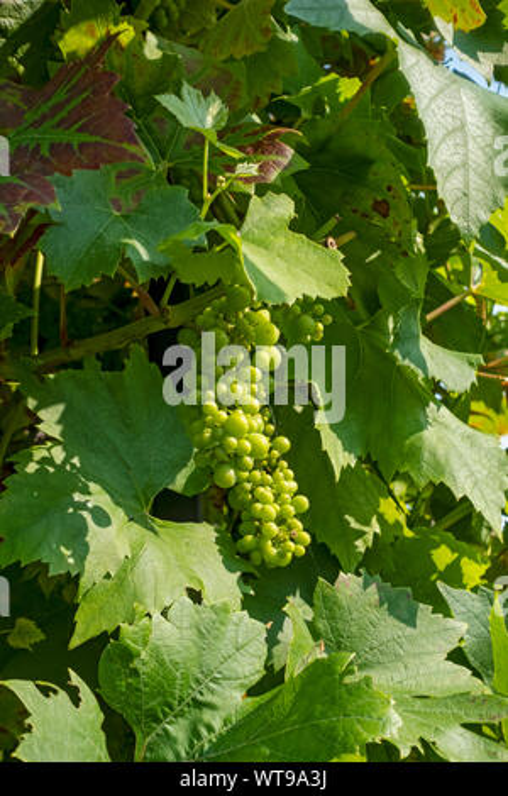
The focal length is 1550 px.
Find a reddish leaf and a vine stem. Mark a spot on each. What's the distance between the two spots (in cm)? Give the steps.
Reddish leaf: pixel (268, 153), depth ≈ 98.7 cm
Vine stem: pixel (36, 304), depth ≈ 104.2 cm
Offset in the image plane ≈ 18.1 cm
Depth offset = 104.2 - 98.7 = 5.5 cm
Distance = sqrt(offset in the image plane^2 + depth offset^2) = sqrt(18.1^2 + 5.5^2) = 18.9 cm
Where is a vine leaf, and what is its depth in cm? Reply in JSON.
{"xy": [307, 718], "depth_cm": 84.6}
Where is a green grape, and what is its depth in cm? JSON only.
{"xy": [249, 427], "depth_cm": 93.5}
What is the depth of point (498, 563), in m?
1.29
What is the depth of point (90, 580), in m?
0.91
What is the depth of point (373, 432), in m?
1.04
